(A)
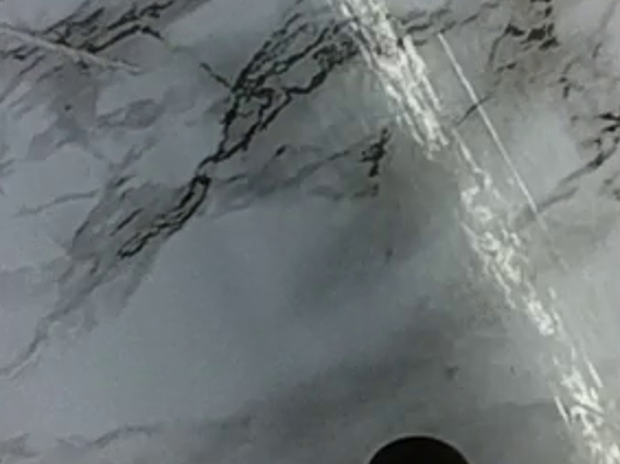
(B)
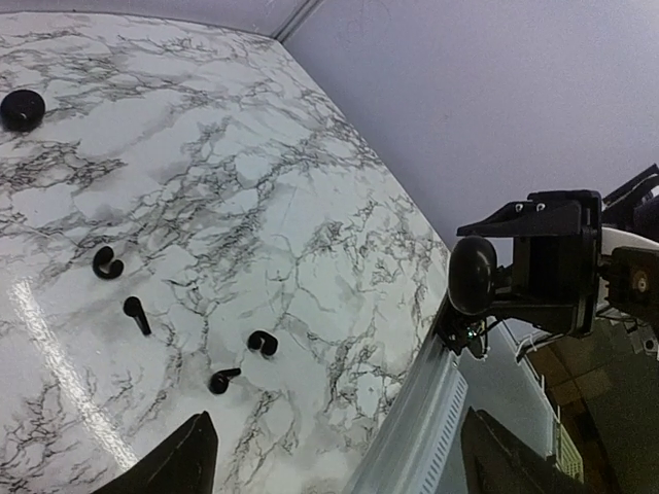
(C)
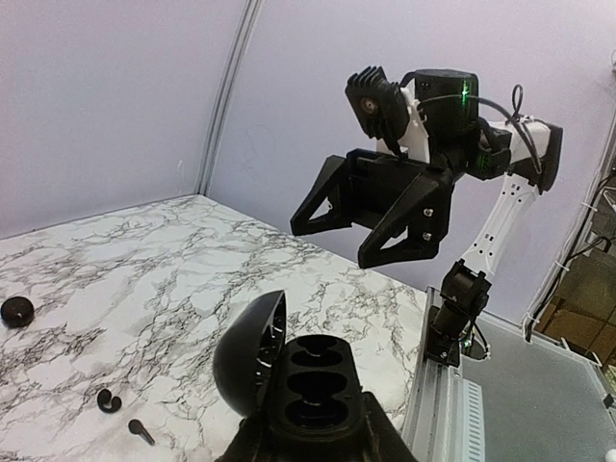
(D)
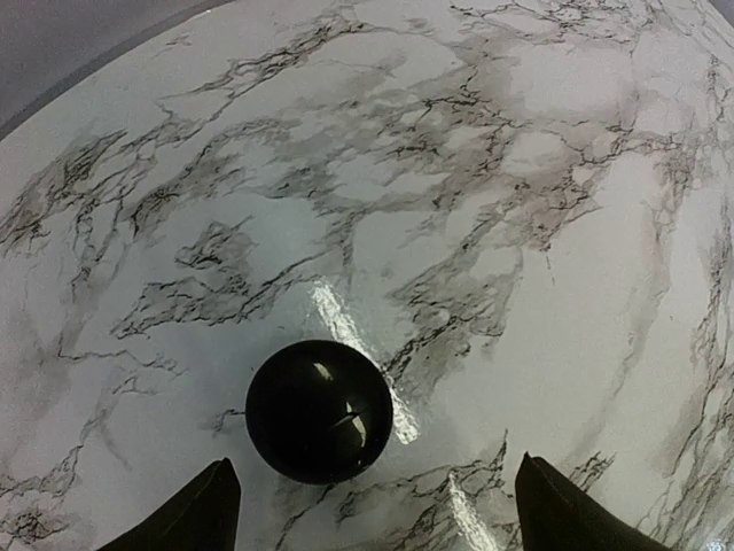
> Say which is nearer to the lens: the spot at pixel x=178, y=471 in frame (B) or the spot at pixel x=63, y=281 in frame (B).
the spot at pixel x=178, y=471 in frame (B)
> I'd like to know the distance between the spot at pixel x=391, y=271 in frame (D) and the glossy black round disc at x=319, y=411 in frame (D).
2.4 in
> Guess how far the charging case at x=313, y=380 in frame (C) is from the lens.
3.5 in
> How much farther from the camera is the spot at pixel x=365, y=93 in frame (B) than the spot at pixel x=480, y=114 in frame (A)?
25.4 in
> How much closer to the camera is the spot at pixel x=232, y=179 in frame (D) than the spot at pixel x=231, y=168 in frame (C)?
31.0 in
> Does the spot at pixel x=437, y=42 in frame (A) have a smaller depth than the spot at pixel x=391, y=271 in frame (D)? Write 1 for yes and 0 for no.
1
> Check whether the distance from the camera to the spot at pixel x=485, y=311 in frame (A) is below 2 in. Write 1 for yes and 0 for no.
0
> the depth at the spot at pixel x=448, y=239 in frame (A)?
4.8 in
